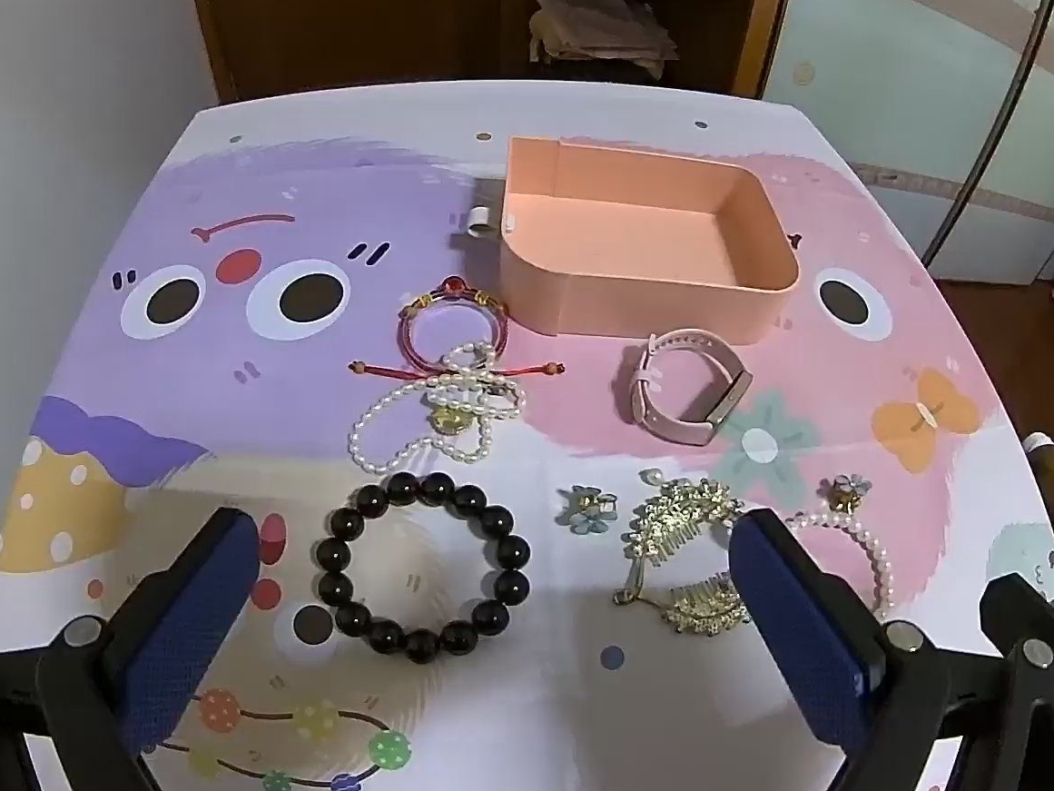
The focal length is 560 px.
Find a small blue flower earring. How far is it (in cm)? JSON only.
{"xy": [582, 509], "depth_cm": 24.9}
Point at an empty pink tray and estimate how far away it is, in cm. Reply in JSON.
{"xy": [773, 262], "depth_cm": 31.2}
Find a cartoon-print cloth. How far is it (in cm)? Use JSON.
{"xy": [274, 284], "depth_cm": 33.6}
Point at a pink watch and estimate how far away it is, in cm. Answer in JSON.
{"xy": [683, 390], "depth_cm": 29.0}
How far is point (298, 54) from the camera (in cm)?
138.0
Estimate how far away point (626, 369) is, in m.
0.299
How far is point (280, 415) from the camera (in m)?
0.278
